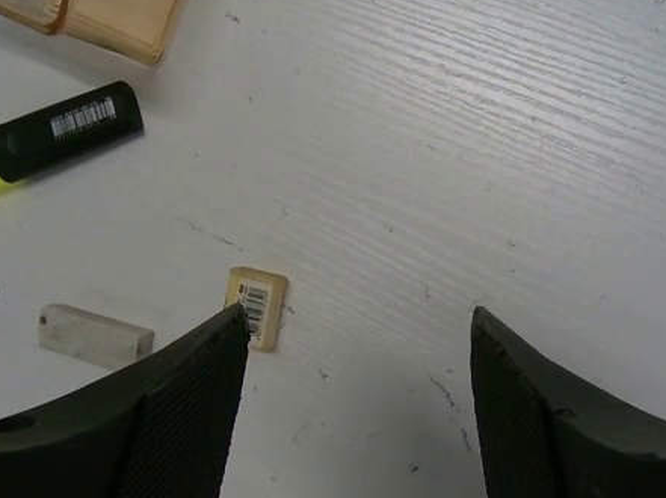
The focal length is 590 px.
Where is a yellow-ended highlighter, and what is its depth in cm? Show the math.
Pixel: (55, 135)
Edges: (29, 115), (48, 168)
Apparent size = sqrt((48 - 29)^2 + (168 - 115)^2) = 56 px
Real size ≈ 2.5 cm
Distance from the camera = focal length * real size / apparent size = 590 * 2.5 / 56 = 26.3 cm
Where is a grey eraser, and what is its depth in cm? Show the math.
Pixel: (95, 338)
Edges: (87, 361), (101, 316)
Apparent size = sqrt((101 - 87)^2 + (361 - 316)^2) = 47 px
Real size ≈ 2.2 cm
Distance from the camera = focal length * real size / apparent size = 590 * 2.2 / 47 = 27.6 cm
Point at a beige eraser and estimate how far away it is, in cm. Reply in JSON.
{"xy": [259, 290], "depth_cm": 24.8}
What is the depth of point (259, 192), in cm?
25.9
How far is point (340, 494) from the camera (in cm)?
25.8
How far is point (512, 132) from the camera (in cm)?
23.2
